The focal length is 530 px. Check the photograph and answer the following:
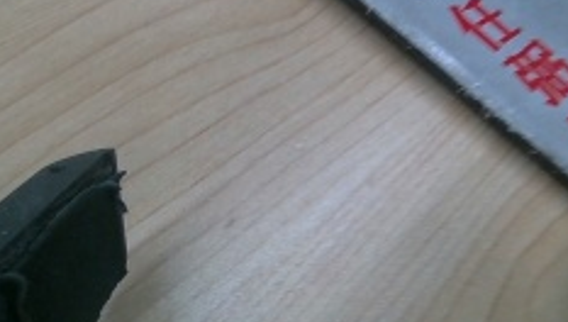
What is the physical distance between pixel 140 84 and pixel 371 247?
0.226ft

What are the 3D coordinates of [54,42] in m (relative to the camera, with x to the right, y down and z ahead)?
(-0.059, -0.031, 0.138)

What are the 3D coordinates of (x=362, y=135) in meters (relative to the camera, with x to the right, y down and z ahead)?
(0.019, -0.006, 0.127)

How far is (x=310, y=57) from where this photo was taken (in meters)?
0.138

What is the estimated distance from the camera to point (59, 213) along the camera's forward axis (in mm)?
71

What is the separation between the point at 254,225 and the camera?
0.378ft

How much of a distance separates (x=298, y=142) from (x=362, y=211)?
0.073ft

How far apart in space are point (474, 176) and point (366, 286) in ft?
0.122

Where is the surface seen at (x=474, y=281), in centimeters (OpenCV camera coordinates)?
(4.0, 2.5, 11.1)

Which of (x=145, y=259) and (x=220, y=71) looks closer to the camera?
(x=145, y=259)

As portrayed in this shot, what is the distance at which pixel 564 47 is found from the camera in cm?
13.6

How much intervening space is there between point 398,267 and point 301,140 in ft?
0.120

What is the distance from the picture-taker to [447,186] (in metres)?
0.121

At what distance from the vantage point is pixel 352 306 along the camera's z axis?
10.8cm

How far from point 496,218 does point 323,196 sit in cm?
3.9

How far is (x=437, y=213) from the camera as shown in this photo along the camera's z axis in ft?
0.387

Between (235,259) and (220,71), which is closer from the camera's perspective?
(235,259)

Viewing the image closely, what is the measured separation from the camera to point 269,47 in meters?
0.139

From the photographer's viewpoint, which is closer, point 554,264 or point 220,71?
point 554,264

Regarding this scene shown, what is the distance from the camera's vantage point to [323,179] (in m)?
0.121

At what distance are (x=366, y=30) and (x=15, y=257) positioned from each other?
10.7 cm
